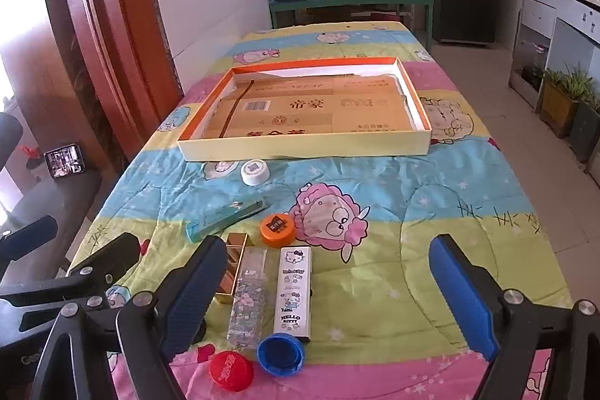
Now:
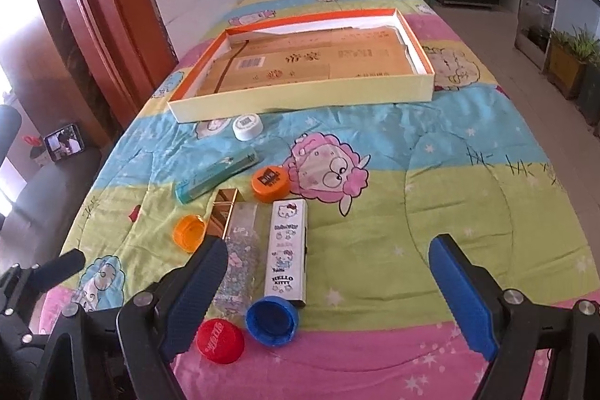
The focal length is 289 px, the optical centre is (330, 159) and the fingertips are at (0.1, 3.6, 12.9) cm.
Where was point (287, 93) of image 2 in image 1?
[293, 142]
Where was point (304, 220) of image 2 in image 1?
[310, 265]
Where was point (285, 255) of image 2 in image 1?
[293, 297]
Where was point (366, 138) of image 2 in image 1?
[366, 189]
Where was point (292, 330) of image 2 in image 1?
[299, 363]
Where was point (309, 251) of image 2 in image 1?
[314, 293]
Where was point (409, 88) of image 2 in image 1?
[407, 143]
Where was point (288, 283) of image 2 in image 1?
[295, 322]
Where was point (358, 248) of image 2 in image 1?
[358, 292]
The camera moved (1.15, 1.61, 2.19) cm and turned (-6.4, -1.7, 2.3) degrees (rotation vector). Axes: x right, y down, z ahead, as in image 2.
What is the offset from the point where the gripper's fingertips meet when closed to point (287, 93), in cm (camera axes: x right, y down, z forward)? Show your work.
Match in image 1: (293, 142)
Lens distortion: too large to triangulate
Estimated depth ~ 28.6 cm
Right of the camera ~ -4.3 cm
Down from the camera ~ -6.7 cm
From the fingertips = (right, down, depth) - fingertips = (-4.3, -6.7, 28.6) - (0.1, 3.6, 12.9) = (-4.4, -10.3, 15.7) cm
Between the fingers? no
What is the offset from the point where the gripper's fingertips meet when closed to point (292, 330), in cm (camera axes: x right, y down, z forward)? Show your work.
Match in image 1: (299, 363)
Lens distortion: noticeable, but triangulation still works here
With the camera's turn undone = (299, 363) rotated by (6.4, 1.7, -2.3) degrees = (316, 318)
Parallax in x = 316 - 292 = 24 px
Pixels from centre = 316 - 330 = -14 px
Depth = (focal length * move right - pixels from centre * move ahead) / parallax = (289 * 1.15 - (-14) * 2.19) / 24 = (332.35 - (-30.66)) / 24 = 363.01 / 24 = 15.1 cm
Right of the camera ~ -2.3 cm
Down from the camera ~ 10.3 cm
From the fingertips = (right, down, depth) - fingertips = (-2.3, 10.3, 15.1) - (0.1, 3.6, 12.9) = (-2.4, 6.7, 2.2) cm
Between the fingers? no
